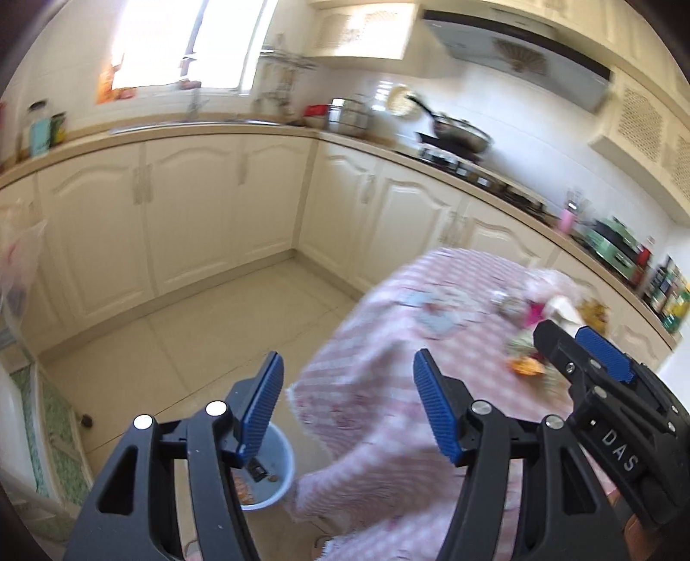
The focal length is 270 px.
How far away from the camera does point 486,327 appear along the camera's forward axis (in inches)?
11.01

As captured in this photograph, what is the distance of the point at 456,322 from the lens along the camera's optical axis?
274mm

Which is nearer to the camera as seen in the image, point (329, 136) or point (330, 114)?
point (329, 136)

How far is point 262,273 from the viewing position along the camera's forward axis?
1452 mm

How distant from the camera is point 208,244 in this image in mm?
1085

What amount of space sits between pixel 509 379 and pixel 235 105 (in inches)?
71.24

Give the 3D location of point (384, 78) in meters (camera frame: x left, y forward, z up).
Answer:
(-0.253, 1.392, 1.442)

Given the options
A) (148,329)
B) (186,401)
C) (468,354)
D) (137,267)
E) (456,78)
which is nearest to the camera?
(468,354)

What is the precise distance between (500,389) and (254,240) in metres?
1.315

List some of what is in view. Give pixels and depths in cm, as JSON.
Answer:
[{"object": "blue bin", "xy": [276, 471], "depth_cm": 64.1}, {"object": "floor tiles", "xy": [216, 311], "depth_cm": 113.0}]

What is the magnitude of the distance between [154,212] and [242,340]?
642 millimetres

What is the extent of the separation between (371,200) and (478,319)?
3.268 ft

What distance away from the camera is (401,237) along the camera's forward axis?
1155mm

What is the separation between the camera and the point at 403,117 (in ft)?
4.708

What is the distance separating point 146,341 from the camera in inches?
34.22

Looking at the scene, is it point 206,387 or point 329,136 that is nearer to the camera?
point 206,387

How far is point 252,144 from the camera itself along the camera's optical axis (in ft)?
3.198

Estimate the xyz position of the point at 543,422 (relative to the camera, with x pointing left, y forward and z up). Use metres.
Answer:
(-0.065, 0.062, -0.045)
